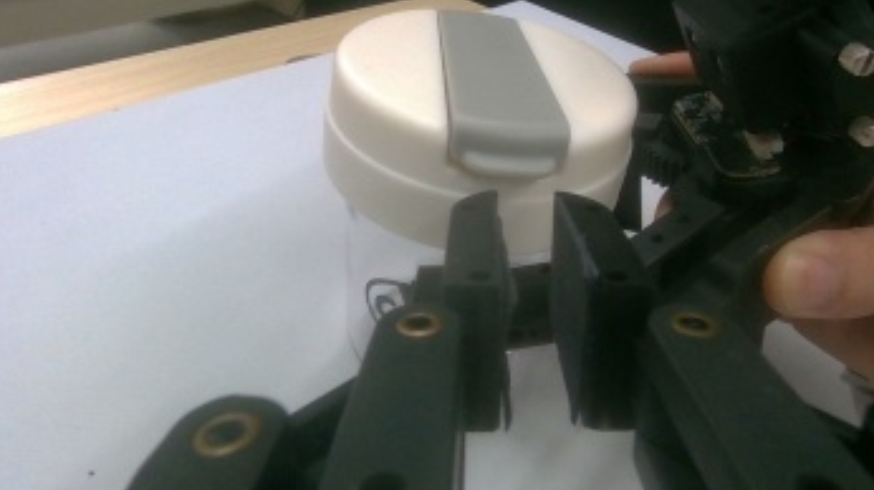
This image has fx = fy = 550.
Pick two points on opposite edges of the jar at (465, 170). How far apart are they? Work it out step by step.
Real size ≈ 6.9 cm
Edge pixels: (340, 189), (630, 146)
Size in pixels = √((630 - 340)² + (189 - 146)²) = 293 px
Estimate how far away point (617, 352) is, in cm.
7.7
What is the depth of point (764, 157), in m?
0.138
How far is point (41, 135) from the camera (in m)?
0.278
